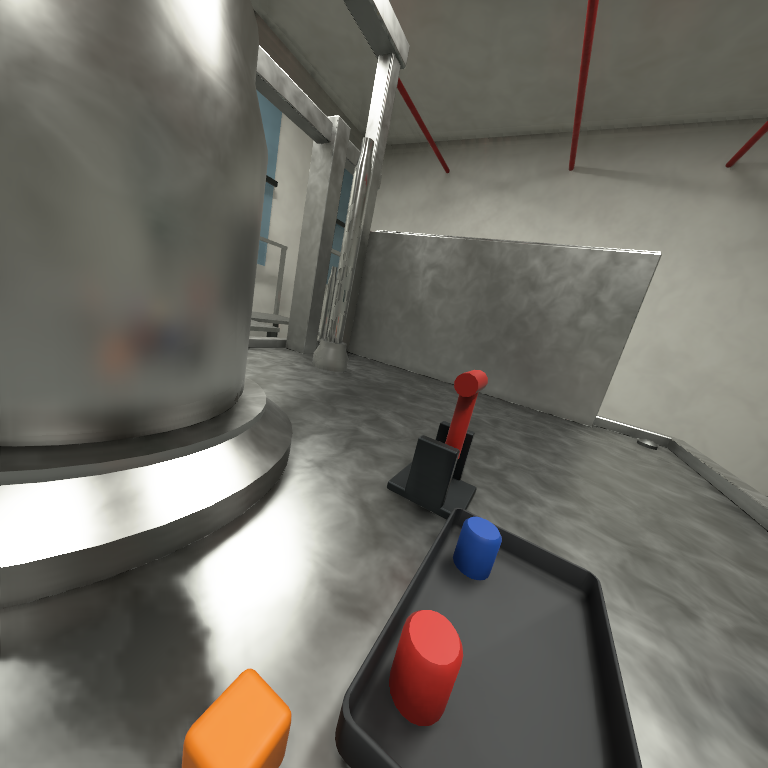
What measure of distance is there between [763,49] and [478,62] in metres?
2.47

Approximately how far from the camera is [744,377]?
11.425ft

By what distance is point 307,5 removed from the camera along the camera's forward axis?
3079mm

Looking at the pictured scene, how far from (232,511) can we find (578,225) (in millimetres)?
5289

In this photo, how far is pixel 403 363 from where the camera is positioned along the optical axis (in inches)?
50.58

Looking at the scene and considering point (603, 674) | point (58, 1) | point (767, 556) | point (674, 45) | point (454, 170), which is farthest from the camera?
point (454, 170)

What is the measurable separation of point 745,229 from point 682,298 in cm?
86.2

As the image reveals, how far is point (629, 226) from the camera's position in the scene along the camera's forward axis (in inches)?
151.03

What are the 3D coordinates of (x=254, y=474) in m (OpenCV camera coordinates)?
(-0.133, 0.093, 0.303)

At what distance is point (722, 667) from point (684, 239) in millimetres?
5176

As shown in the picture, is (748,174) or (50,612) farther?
(748,174)

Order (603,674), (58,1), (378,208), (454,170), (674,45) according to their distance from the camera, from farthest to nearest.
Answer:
1. (378,208)
2. (454,170)
3. (674,45)
4. (603,674)
5. (58,1)

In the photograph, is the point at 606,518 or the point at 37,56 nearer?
the point at 37,56

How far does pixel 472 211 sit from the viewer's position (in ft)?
15.53

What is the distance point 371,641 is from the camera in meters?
0.20

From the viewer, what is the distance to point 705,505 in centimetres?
55.7

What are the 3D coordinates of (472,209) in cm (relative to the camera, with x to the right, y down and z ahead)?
(141.8, -279.6, 472.9)

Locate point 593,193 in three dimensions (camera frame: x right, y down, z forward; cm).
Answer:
(282.3, -256.7, 397.8)

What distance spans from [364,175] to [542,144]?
16.132ft

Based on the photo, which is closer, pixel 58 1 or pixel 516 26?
pixel 58 1

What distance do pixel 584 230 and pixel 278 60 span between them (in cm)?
448.5

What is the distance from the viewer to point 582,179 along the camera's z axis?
4.02m

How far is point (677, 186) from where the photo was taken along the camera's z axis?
3586mm
